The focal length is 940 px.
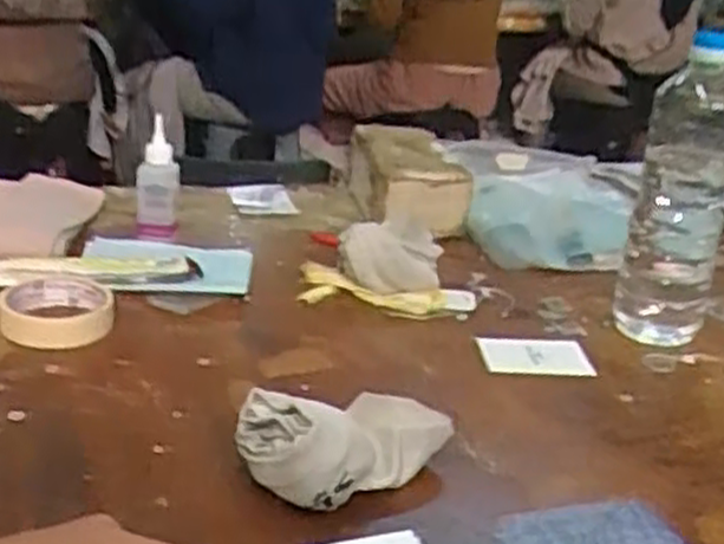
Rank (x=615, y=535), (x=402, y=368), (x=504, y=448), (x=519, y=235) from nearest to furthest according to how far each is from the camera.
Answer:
(x=615, y=535) → (x=504, y=448) → (x=402, y=368) → (x=519, y=235)

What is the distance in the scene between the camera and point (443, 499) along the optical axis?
61.6 cm

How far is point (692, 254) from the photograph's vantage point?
801mm

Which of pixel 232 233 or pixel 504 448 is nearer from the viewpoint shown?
pixel 504 448

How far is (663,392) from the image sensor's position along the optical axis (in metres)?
0.771

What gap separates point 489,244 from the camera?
1.011 meters

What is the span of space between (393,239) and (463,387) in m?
0.184

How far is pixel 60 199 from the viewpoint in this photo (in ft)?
3.404

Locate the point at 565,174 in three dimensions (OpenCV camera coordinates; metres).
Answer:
(0.269, -0.129, 1.256)

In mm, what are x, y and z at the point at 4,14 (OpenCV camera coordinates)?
(-805, -578, 2081)

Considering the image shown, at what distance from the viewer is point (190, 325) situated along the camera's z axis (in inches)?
31.81

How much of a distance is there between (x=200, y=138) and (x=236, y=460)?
1.967m

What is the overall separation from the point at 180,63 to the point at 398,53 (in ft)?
2.068

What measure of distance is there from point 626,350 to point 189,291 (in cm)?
39.1

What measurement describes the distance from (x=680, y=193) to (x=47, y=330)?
518 millimetres

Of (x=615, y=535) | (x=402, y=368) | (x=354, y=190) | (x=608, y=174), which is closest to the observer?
(x=615, y=535)

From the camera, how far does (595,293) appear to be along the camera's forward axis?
0.934 m

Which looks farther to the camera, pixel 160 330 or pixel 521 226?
pixel 521 226

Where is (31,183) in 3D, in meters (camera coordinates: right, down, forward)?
(-0.374, -0.100, 1.048)

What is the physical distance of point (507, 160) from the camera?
1.217 metres

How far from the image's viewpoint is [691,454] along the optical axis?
2.224ft

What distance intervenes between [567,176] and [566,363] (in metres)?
0.500

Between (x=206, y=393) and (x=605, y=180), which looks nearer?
(x=206, y=393)
